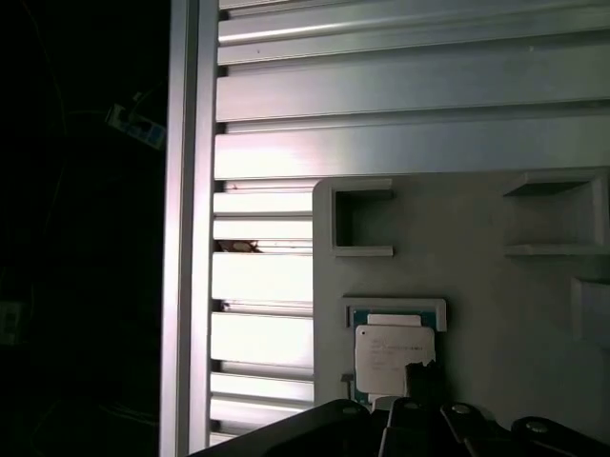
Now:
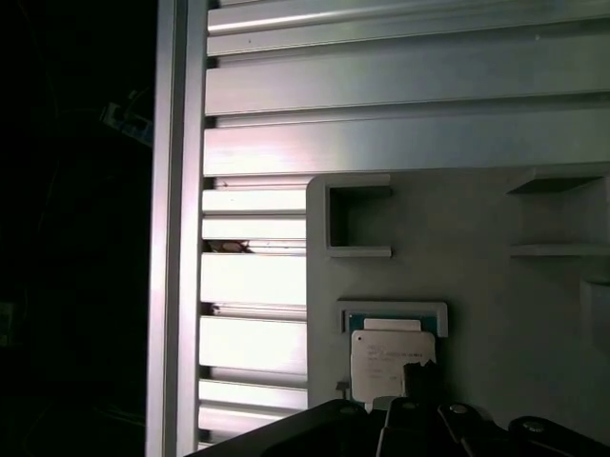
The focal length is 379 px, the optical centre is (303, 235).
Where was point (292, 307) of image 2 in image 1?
[299, 303]
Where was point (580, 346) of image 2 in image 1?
[571, 339]
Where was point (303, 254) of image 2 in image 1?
[310, 254]
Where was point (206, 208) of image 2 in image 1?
[217, 210]
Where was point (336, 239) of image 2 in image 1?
[342, 239]
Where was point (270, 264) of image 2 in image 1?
[278, 263]
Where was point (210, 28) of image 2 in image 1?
[220, 38]
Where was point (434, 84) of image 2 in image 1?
[433, 92]
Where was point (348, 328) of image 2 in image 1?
[352, 323]
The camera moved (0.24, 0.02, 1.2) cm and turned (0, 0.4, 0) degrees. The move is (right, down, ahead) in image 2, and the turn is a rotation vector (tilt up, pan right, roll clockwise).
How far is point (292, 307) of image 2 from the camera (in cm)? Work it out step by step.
Same point in image 1: (299, 303)
Lens distortion: small
With the camera's turn undone = (299, 303) rotated by (0, -0.4, 0) degrees = (296, 303)
Parallax in x = 296 - 292 = 4 px, too small to triangulate
Estimated depth ≈ 22.0 cm
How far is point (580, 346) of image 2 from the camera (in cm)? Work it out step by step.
Same point in image 1: (571, 339)
Lens distortion: small
With the camera's turn undone = (571, 339) rotated by (0, -0.4, 0) degrees = (567, 338)
Parallax in x = 567 - 580 = -13 px
Pixels from centre = 567 - 303 = 264 px
Depth = (focal length · move right - pixels from centre · move ahead) / parallax = (379 · 0.24 - 264 · 1.2) / (-13) = (90.96 - 316.8) / (-13) = -225.84 / (-13) = 17.4 cm
